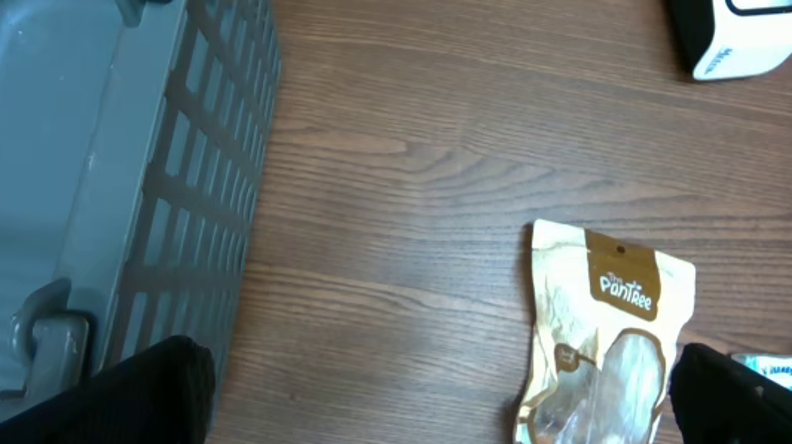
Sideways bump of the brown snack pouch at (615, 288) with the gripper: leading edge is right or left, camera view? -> right
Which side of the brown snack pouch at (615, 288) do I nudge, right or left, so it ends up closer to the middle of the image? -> right
